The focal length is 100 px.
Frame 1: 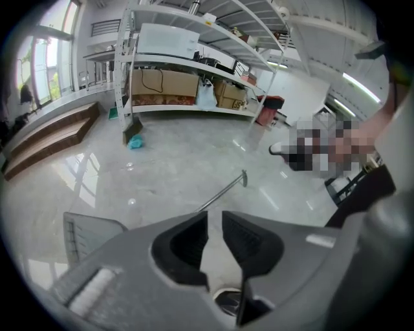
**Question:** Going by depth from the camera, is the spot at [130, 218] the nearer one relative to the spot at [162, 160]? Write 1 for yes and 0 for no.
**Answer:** 1

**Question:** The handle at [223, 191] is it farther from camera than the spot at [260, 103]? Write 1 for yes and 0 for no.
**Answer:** 0

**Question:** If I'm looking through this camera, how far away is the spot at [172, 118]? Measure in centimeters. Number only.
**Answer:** 100.6

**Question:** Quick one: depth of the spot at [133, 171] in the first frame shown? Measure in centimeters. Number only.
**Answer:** 45.3

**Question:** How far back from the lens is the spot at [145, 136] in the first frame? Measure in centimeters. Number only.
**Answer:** 67.5

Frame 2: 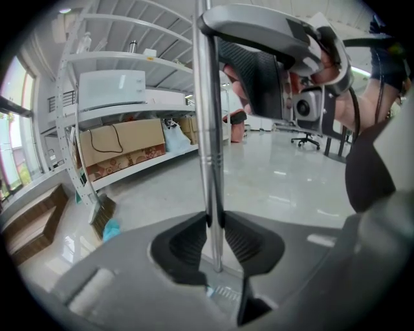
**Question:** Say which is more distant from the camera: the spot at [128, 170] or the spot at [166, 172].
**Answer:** spot at [166, 172]

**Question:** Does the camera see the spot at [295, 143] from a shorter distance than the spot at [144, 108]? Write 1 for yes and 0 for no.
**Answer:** 0

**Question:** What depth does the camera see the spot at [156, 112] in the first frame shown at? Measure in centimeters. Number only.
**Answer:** 103.9

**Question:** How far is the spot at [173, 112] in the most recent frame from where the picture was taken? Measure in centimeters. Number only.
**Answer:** 84.9

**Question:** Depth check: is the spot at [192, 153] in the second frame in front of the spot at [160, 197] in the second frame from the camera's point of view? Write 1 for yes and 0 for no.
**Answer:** 0

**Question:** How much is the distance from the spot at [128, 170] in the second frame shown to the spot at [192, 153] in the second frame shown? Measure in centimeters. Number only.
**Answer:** 93.1

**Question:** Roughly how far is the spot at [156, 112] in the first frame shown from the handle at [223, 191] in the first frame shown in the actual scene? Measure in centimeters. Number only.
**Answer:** 122.8

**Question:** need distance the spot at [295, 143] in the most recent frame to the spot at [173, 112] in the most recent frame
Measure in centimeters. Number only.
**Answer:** 238.6

